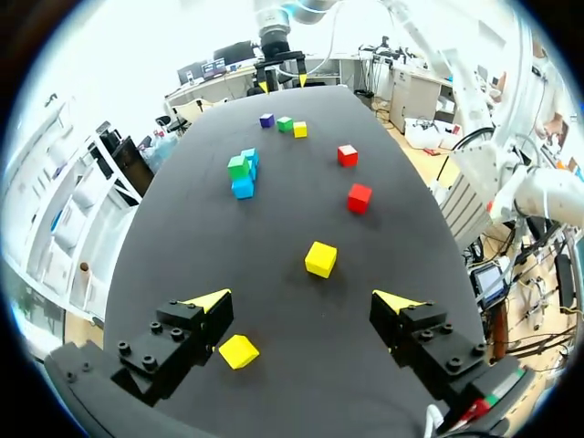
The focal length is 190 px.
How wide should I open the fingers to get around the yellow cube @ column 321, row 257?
Best guess: 3.3 cm.
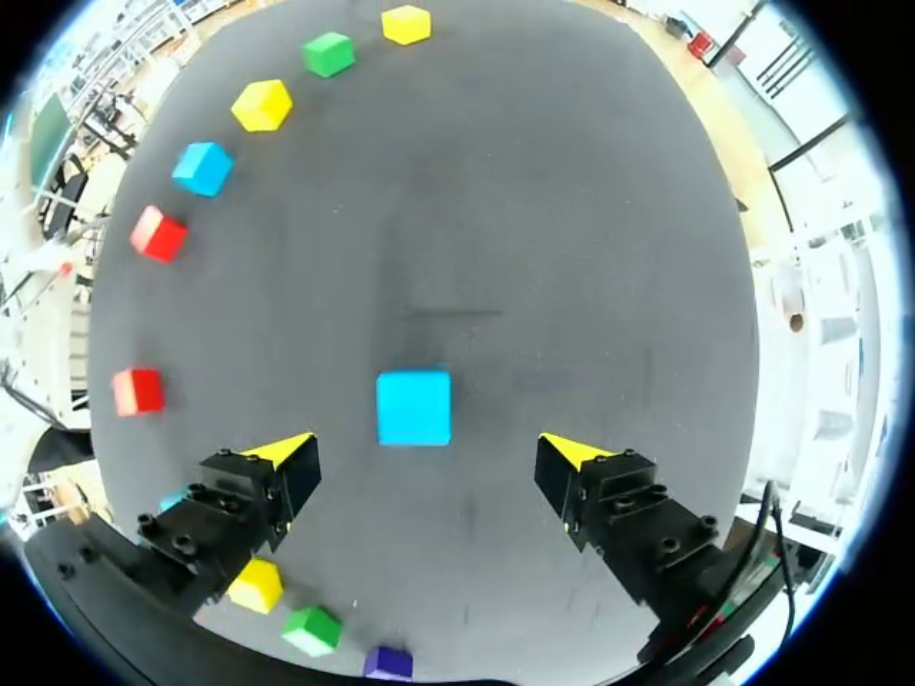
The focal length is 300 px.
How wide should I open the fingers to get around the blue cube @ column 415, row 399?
Best guess: 3.0 cm.
